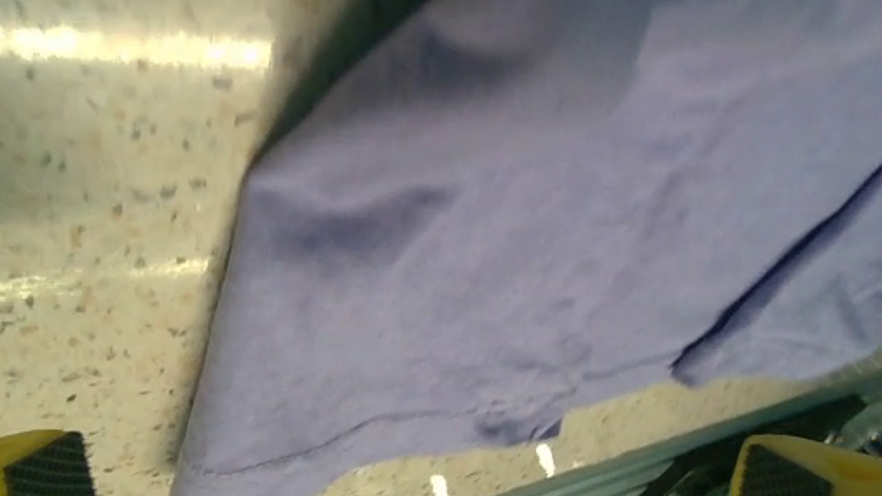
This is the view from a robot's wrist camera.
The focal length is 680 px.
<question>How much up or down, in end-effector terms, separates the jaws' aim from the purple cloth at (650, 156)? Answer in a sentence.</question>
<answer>In the wrist camera image, the vertical offset of the purple cloth from the gripper's pointing line is 13 mm up.</answer>
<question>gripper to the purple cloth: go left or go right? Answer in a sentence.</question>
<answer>The purple cloth lies to the gripper's right.</answer>
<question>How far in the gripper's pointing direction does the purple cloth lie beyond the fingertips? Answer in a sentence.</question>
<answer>Along the tool axis, the purple cloth sits beyond the tool tip by 82 mm.</answer>
